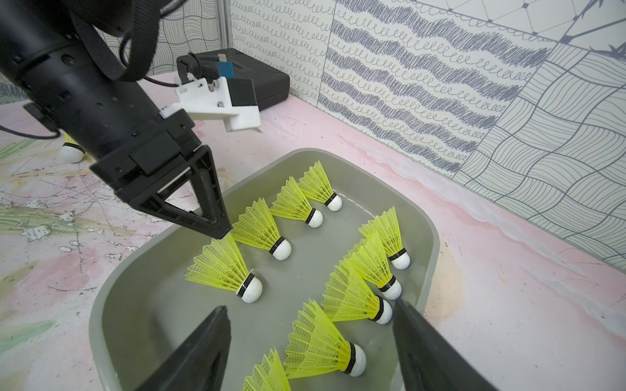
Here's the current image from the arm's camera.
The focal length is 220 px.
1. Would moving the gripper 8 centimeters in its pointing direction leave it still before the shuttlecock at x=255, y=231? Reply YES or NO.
YES
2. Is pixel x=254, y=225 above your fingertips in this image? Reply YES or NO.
YES
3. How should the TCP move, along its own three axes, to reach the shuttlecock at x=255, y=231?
left by 7 centimeters, down by 8 centimeters and forward by 17 centimeters
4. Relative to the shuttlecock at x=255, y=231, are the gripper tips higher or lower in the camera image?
lower
